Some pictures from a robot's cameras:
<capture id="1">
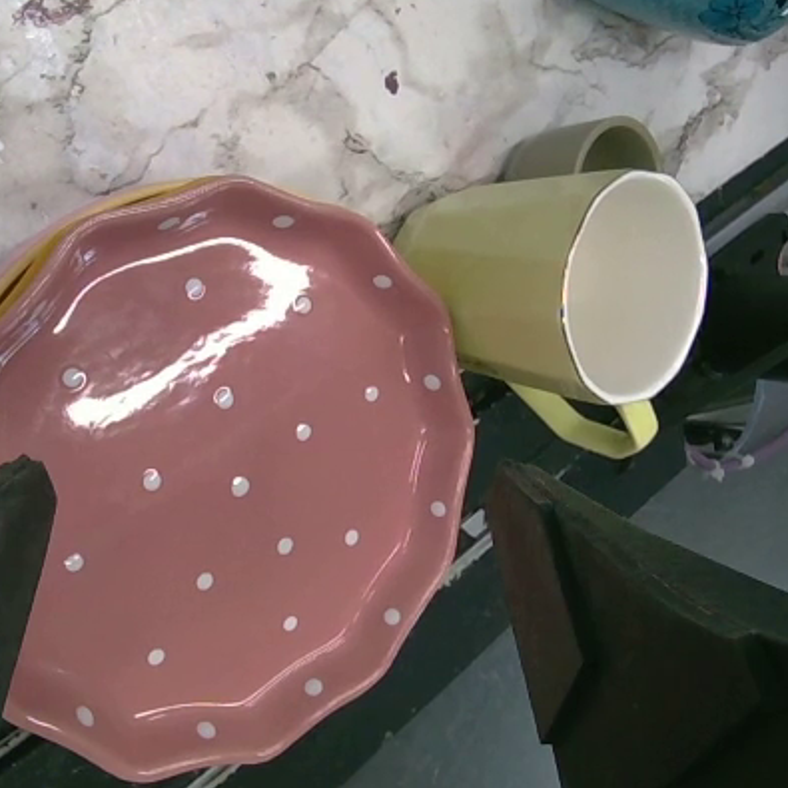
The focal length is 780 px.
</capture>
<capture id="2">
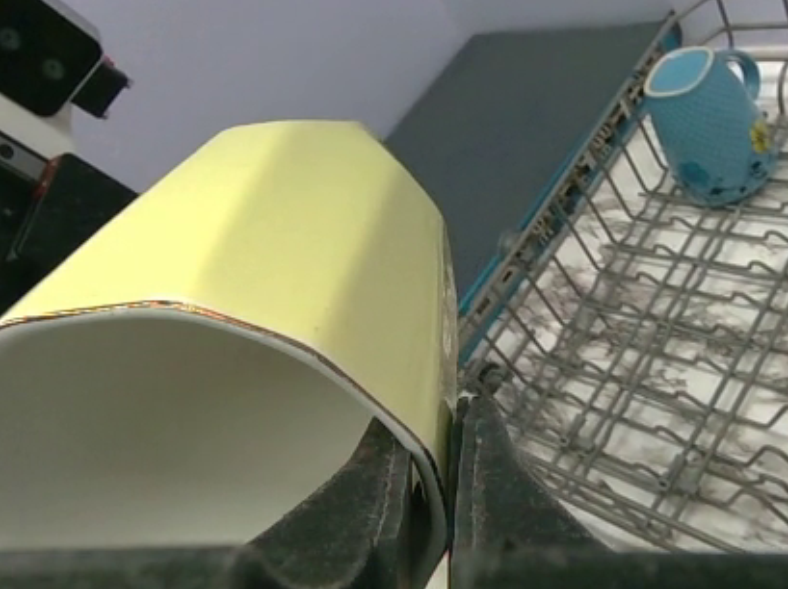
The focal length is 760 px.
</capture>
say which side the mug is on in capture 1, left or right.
right
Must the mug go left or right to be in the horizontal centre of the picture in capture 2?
left
